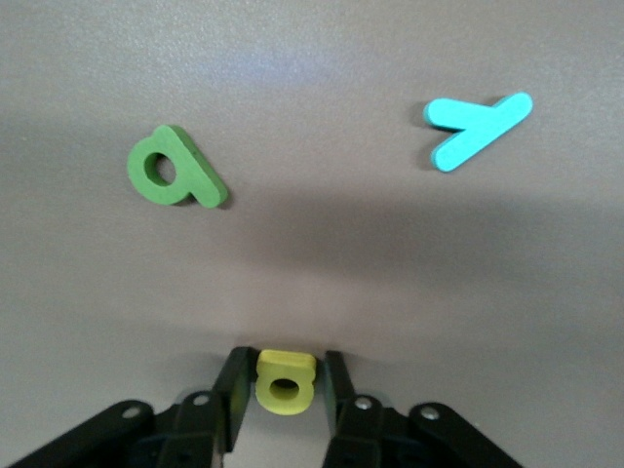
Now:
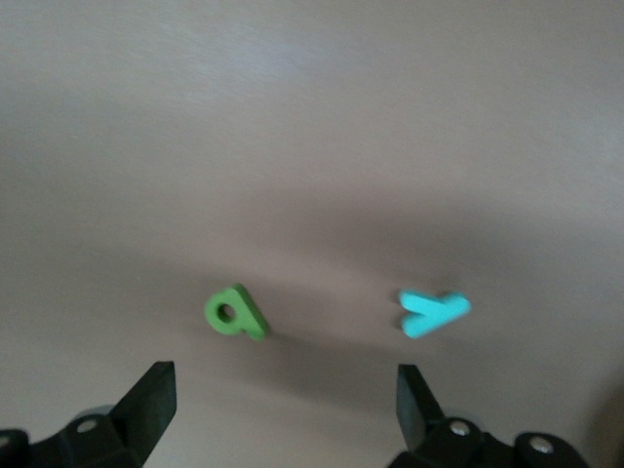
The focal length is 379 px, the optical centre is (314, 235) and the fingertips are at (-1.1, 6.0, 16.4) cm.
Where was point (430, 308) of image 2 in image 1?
[472, 117]
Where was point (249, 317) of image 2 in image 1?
[197, 172]
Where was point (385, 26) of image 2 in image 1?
out of view
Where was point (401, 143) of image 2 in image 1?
out of view
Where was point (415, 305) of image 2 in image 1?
[449, 117]
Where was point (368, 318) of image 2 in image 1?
[378, 155]
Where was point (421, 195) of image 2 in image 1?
out of view
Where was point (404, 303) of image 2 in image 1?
[430, 117]
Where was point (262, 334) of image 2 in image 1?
[220, 198]
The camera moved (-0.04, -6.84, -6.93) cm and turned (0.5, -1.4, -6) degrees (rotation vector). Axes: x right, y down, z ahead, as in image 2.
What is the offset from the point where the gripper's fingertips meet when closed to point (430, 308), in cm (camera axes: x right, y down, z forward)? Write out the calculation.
In image 1: (472, 117)
Lens distortion: small
Without the rotation = (472, 117) rotated by (-0.5, 1.4, 6) degrees = (494, 137)
Disparity in y = 137 - 308 = -171 px
Pixels from centre = 137 - 235 = -98 px
Depth = (focal length · move down - pixels from centre · move ahead) / disparity = (379 · (-6.84) - (-98) · (-6.93)) / (-171) = (-2592.36 - 679.14) / (-171) = -3271.5 / (-171) = 19.1 cm
Right of the camera = (x - centre x) · depth / focal length = (430 - 314) · 19.1 / 379 = 5.8 cm
Down from the camera = (y - centre y) · depth / focal length = (308 - 235) · 19.1 / 379 = 3.7 cm
Offset = (right, down, depth) - fingertips = (5.8, 3.7, 19.1) - (-1.1, 6.0, 16.4) = (6.9, -2.3, 2.7) cm
Between the fingers? no
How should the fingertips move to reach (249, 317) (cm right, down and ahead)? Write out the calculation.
In image 1: (197, 172)
Lens distortion: small
Without the rotation = (197, 172) rotated by (-0.5, 1.4, 6) degrees = (214, 165)
Disparity in y = 165 - 317 = -152 px
Pixels from centre = 165 - 235 = -70 px
Depth = (focal length · move down - pixels from centre · move ahead) / disparity = (379 · (-6.84) - (-70) · (-6.93)) / (-152) = (-2592.36 - 485.1) / (-152) = -3077.46 / (-152) = 20.2 cm
Right of the camera = (x - centre x) · depth / focal length = (249 - 314) · 20.2 / 379 = -3.5 cm
Down from the camera = (y - centre y) · depth / focal length = (317 - 235) · 20.2 / 379 = 4.4 cm
Offset = (right, down, depth) - fingertips = (-3.5, 4.4, 20.2) - (-1.1, 6.0, 16.4) = (-2.4, -1.6, 3.8) cm
Between the fingers? no
